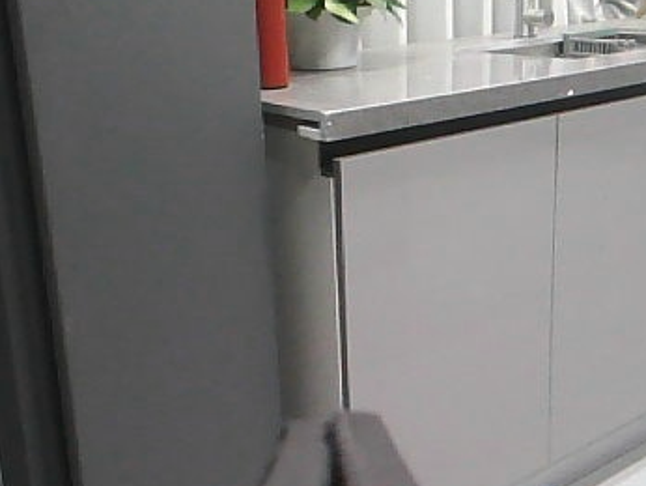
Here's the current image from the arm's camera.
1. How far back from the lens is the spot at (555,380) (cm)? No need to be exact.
From the lens, the spot at (555,380) is about 166 cm away.
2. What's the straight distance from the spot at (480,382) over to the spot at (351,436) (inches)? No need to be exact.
A string stretched from the spot at (480,382) to the spot at (351,436) would measure 57 in.
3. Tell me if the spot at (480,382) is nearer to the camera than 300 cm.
yes
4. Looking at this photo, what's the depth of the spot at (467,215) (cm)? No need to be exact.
Measured from the camera, the spot at (467,215) is 145 cm away.
